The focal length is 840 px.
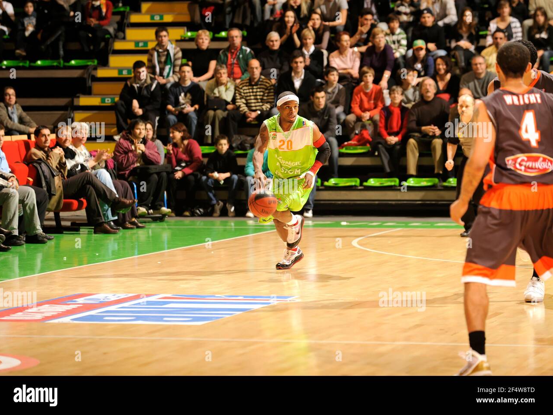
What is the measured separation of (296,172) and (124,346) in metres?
3.87

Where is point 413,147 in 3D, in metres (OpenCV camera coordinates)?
(2.41, -1.05, 14.80)

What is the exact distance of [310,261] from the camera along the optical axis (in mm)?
9368

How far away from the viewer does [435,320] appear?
236 inches

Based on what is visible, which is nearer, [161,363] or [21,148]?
[161,363]

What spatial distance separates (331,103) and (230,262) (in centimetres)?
712

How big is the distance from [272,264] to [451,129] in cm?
643

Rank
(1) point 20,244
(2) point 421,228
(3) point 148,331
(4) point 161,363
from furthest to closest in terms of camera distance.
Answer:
(2) point 421,228 → (1) point 20,244 → (3) point 148,331 → (4) point 161,363

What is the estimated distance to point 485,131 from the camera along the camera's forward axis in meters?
4.43

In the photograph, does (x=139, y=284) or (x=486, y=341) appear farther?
(x=139, y=284)

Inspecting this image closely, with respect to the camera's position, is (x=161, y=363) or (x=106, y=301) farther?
(x=106, y=301)

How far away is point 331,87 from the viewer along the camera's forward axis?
15.8 metres

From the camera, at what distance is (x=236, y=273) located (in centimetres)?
851

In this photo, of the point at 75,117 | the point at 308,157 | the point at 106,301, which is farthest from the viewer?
the point at 75,117

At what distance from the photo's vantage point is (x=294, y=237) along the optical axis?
868cm

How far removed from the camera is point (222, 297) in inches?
277

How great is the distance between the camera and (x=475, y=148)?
4.36 m

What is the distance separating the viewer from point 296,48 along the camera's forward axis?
17.0 metres

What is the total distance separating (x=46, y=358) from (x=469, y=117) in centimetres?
792

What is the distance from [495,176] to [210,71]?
43.5 feet

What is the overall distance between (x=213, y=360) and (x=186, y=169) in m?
10.6

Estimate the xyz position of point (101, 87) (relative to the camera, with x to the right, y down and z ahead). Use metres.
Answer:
(-3.76, -2.58, 18.07)

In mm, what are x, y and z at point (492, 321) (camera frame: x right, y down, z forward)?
(1526, 806, 5942)
